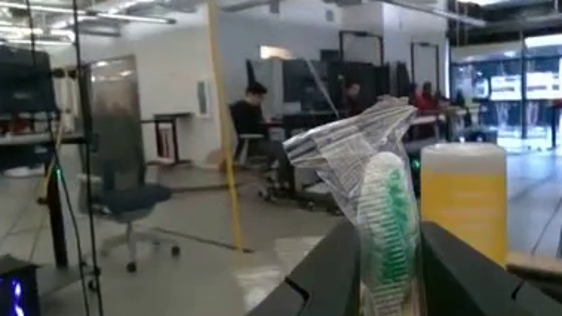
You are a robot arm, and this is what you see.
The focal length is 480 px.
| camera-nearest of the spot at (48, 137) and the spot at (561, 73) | the spot at (48, 137) |
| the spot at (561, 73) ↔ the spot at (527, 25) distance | 0.65 m |
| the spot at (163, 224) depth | 4.54 m |
